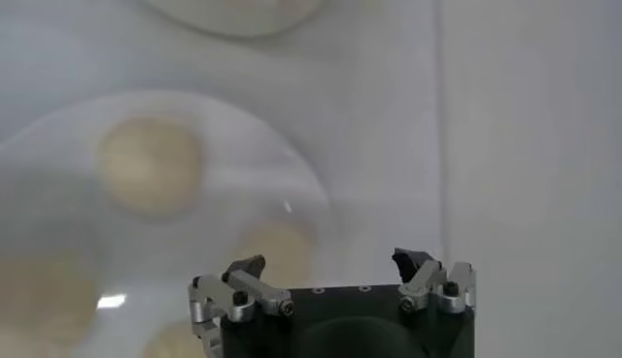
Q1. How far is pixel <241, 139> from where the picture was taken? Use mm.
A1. 326 mm

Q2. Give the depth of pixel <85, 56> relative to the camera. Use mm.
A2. 283 mm

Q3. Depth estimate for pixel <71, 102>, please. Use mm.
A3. 273 mm

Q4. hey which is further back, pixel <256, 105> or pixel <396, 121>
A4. pixel <396, 121>

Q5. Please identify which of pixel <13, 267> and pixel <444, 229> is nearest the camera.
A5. pixel <13, 267>

